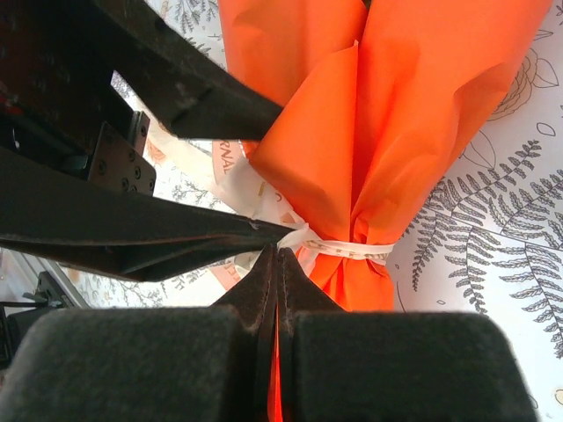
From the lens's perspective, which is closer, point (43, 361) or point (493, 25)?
point (43, 361)

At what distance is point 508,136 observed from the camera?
6.89 inches

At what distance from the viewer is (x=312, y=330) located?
0.113ft

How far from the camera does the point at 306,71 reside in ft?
0.620

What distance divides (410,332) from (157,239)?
0.101m

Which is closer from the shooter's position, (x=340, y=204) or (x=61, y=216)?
(x=61, y=216)

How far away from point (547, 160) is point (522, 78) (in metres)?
0.043

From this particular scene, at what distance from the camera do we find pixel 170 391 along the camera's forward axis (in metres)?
0.030

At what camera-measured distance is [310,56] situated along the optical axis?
0.606ft

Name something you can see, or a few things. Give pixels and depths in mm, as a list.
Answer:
- cream ribbon (356, 251): 171 mm
- orange paper (413, 98): 140 mm

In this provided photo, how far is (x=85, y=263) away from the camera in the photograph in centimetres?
12.5

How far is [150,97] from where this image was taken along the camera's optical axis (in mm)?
157

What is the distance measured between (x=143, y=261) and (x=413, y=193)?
12.2cm

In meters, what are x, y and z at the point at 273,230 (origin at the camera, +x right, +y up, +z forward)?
(-0.004, -0.009, 0.149)

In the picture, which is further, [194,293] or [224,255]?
[194,293]

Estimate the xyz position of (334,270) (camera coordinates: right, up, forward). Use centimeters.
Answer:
(2.6, -3.0, 17.2)

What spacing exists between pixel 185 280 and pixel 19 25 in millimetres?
265

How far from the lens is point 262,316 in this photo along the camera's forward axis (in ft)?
0.245
